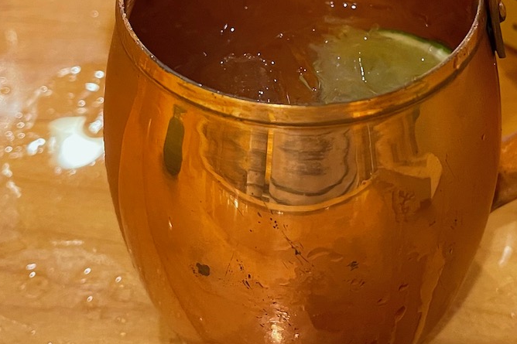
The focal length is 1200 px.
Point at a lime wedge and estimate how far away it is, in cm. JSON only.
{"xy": [371, 62], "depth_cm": 26.9}
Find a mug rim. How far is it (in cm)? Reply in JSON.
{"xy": [280, 108], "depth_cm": 21.0}
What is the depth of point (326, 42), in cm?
27.9
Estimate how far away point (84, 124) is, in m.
0.329
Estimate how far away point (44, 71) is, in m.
0.346
